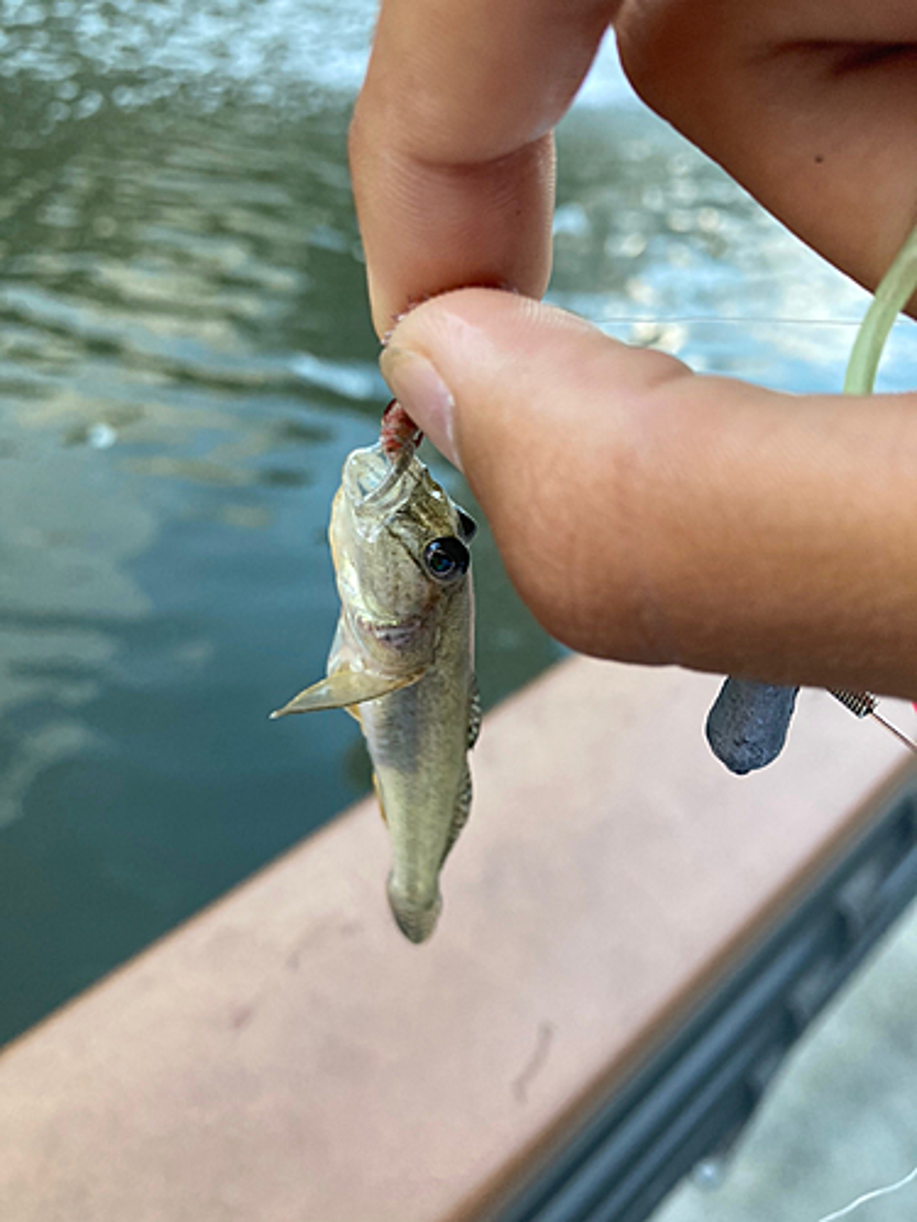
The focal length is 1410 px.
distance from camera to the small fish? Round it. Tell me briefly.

Roughly 10 centimetres from the viewpoint.

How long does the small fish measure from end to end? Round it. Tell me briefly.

around 4 centimetres

